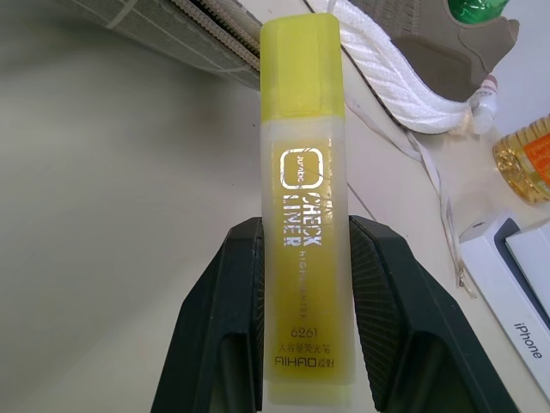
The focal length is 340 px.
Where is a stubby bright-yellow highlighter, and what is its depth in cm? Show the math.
Pixel: (303, 198)
Edges: (262, 210), (347, 209)
Size in pixels = sqrt((347 - 262)^2 + (210 - 209)^2) = 85 px
Actual size: about 2.3 cm
Depth = focal length * actual size / size in pixels = 340 * 2.3 / 85 = 9.2 cm
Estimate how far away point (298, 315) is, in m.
0.09
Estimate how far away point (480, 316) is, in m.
0.27
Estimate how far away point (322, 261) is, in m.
0.09
